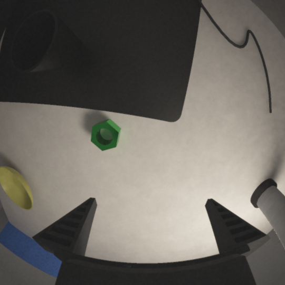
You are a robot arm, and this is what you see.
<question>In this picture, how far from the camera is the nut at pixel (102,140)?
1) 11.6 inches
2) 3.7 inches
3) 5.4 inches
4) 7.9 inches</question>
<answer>4) 7.9 inches</answer>
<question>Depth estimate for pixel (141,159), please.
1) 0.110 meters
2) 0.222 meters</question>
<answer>2) 0.222 meters</answer>
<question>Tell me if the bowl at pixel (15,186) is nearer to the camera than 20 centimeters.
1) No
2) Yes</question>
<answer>1) No</answer>
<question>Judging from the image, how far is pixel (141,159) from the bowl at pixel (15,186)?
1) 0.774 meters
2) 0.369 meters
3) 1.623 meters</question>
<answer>2) 0.369 meters</answer>
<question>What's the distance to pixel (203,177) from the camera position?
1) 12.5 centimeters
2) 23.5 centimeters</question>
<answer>2) 23.5 centimeters</answer>
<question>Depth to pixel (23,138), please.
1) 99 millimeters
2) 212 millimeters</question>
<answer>2) 212 millimeters</answer>
